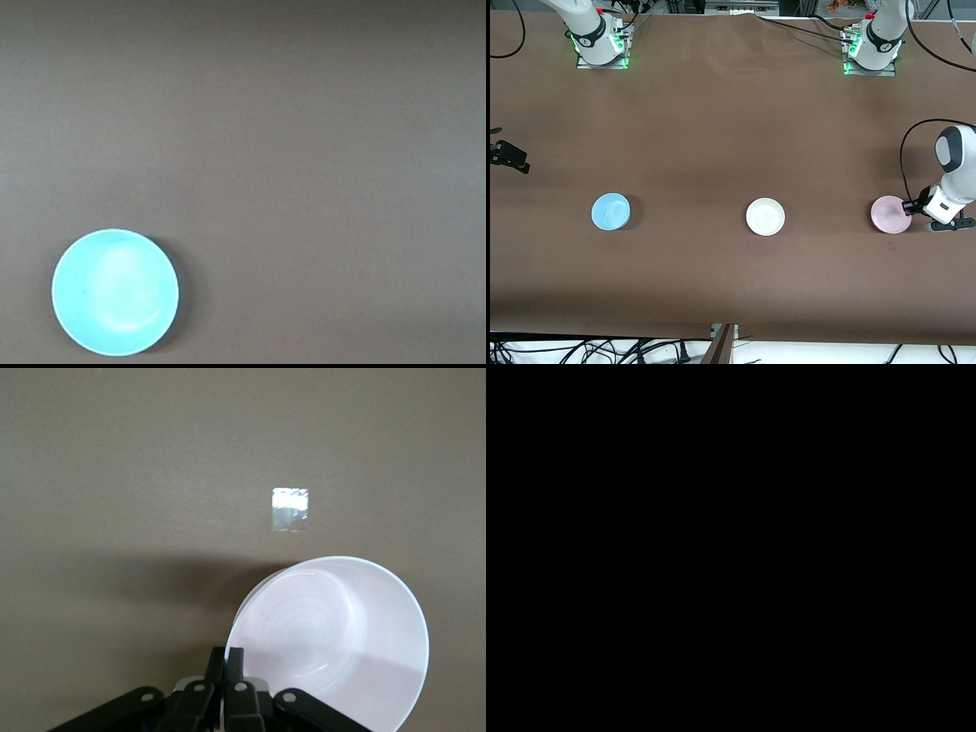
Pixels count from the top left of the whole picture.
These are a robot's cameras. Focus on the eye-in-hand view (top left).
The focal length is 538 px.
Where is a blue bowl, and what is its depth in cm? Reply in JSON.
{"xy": [115, 291], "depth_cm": 54.2}
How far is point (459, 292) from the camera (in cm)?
51.9
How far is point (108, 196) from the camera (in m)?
0.540
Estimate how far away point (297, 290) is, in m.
0.531
